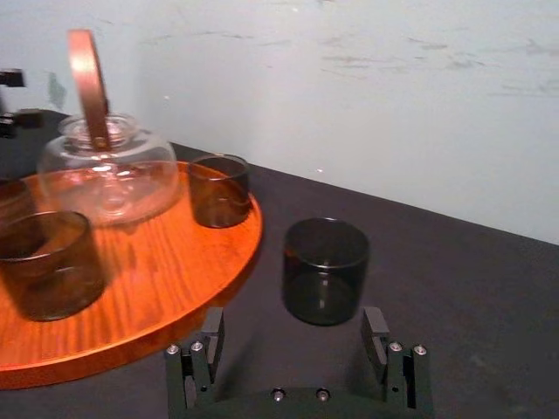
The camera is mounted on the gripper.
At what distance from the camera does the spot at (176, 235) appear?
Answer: 35.5 centimetres.
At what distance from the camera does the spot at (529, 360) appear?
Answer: 23.8 centimetres.
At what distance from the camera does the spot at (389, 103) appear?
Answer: 40.0 centimetres.
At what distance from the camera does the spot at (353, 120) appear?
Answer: 43.1 centimetres.
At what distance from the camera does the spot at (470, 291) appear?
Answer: 29.8 centimetres.
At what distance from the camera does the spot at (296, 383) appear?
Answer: 22.1 centimetres.
